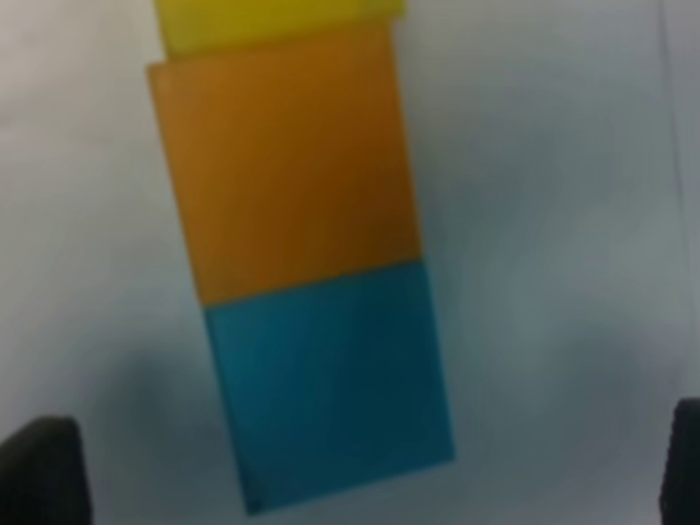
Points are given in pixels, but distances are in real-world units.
1. how far away is the spot at pixel (536, 237) from the spot at pixel (113, 345)
No need to be exact.
10 centimetres
2. In this picture, how far from the camera is the spot at pixel (568, 145)? No need to be exact.
19 centimetres
3. Tell me the distance between the camera and the spot at pixel (536, 237). No need to be exact.
19 centimetres
4. How distant is the spot at pixel (568, 145) from the spot at pixel (108, 231)? No need to be exact.
11 centimetres
5. I'd like the distance from the camera to the spot at pixel (636, 345). No need to be exact.
20 centimetres
6. Let me know the depth of the spot at pixel (470, 307). No need to be exact.
19 centimetres
7. The spot at pixel (470, 307) and the spot at pixel (492, 90): distance? No need to be exact.
5 centimetres
8. what is distance of the spot at pixel (113, 345) to the camera
No need to be exact.
17 centimetres
